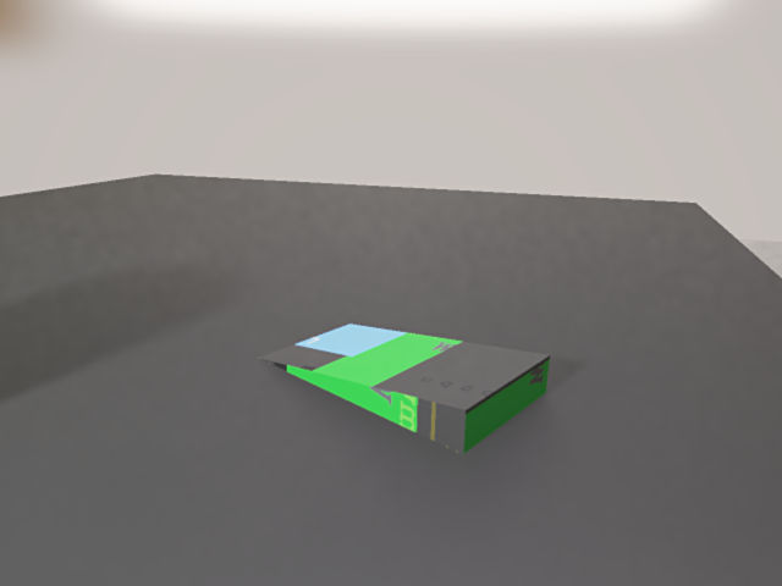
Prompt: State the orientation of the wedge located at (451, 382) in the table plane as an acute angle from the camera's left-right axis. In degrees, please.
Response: Approximately 42 degrees

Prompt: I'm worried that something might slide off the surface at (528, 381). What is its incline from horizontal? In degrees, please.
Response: Approximately 90 degrees

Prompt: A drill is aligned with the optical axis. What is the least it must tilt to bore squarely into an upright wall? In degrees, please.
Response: Approximately 18 degrees

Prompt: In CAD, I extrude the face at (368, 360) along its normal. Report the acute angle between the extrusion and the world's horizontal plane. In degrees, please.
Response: Approximately 82 degrees

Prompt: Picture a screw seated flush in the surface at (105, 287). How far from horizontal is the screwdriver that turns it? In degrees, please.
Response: Approximately 90 degrees

